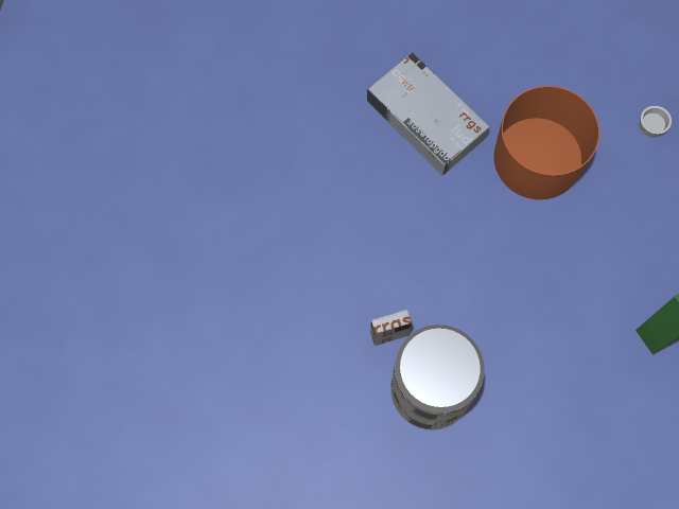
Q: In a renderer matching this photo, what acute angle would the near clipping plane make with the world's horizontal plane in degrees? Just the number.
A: 18
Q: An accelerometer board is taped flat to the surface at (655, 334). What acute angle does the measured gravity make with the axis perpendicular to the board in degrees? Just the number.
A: 90
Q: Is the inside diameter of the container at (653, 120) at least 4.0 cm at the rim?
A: no
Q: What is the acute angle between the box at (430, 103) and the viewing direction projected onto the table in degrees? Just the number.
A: 40
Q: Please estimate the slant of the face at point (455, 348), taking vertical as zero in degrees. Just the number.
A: 90
